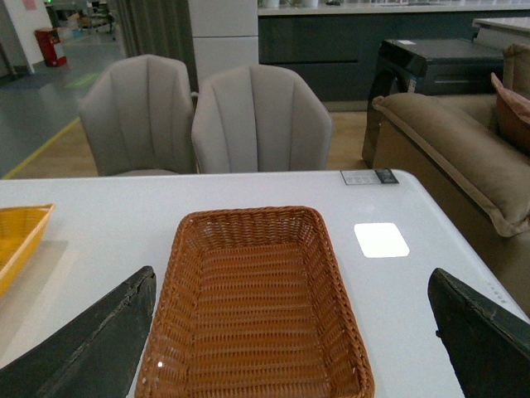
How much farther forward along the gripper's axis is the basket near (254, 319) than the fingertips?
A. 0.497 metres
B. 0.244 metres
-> B
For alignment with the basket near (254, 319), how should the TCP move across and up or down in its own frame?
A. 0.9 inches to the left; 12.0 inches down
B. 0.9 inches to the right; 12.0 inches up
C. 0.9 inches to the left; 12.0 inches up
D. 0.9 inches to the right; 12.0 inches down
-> A
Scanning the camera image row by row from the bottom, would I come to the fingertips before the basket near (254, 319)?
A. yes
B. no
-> B
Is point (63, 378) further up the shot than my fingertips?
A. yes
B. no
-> B
